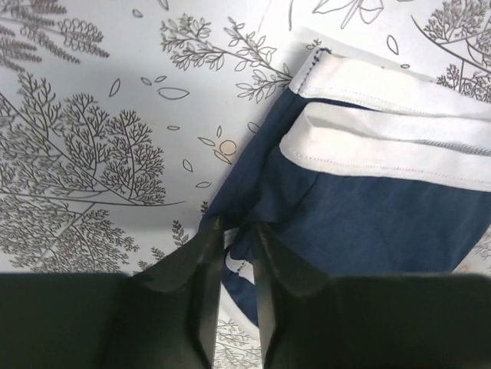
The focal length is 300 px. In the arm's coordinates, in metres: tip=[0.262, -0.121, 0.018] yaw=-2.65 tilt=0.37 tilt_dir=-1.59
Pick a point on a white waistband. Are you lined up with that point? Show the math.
White waistband: pixel (336, 140)
Going straight down, the gripper lands at: (236, 223)
Offset right in the picture ~ 0.037 m
Offset up in the picture ~ 0.048 m
Picture right, in the arm's axes = (cos(yaw), sin(yaw)) = (cos(-2.65), sin(-2.65)) = (-0.882, -0.472)
Picture up, in the arm's axes = (-sin(yaw), cos(yaw)) = (0.472, -0.882)
Move = offset right * picture right + offset up * picture up = 0.037 * (-0.882, -0.472) + 0.048 * (0.472, -0.882) = (-0.010, -0.060) m
Goal = tip + move = (0.262, -0.121) + (-0.010, -0.060) = (0.252, -0.181) m
Distance to move = sqrt((-0.010)**2 + (-0.060)**2) = 0.061 m
Lined up (within 0.02 m)? 0.061 >= 0.02, so no
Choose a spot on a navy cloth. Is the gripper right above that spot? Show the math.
Navy cloth: pixel (348, 224)
Going straight down, the gripper lands at: (236, 223)
Offset right in the picture ~ 0.058 m
Offset up in the picture ~ -0.005 m
Picture right, in the arm's axes = (cos(yaw), sin(yaw)) = (cos(-2.65), sin(-2.65)) = (-0.882, -0.472)
Picture up, in the arm's axes = (-sin(yaw), cos(yaw)) = (0.472, -0.882)
Move = offset right * picture right + offset up * picture up = 0.058 * (-0.882, -0.472) + (-0.005) * (0.472, -0.882) = (-0.054, -0.023) m
Goal = tip + move = (0.262, -0.121) + (-0.054, -0.023) = (0.208, -0.144) m
Distance to move = sqrt((-0.054)**2 + (-0.023)**2) = 0.059 m
Lined up (within 0.02 m)? 0.059 >= 0.02, so no
